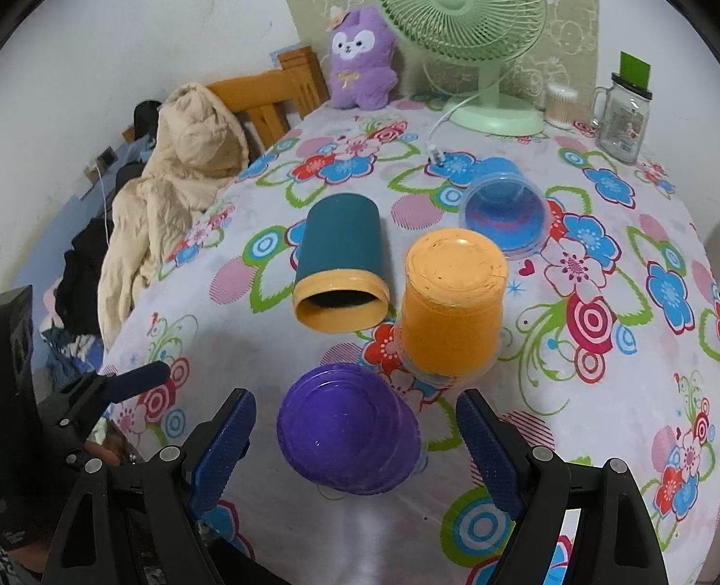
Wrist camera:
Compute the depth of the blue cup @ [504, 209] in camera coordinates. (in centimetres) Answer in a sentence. The blue cup @ [504, 209] has a depth from the camera of 26.3 centimetres.
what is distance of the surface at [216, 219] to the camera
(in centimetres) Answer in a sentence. The photo places the surface at [216, 219] at a depth of 36.3 centimetres.
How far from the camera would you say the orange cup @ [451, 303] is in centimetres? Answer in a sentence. The photo places the orange cup @ [451, 303] at a depth of 13.1 centimetres.
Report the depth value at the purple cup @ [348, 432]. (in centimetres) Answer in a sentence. Measured from the camera, the purple cup @ [348, 432] is 10.4 centimetres away.
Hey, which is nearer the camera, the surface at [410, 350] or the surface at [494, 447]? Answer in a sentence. In the comparison between the surface at [410, 350] and the surface at [494, 447], the closer to the camera is the surface at [494, 447].
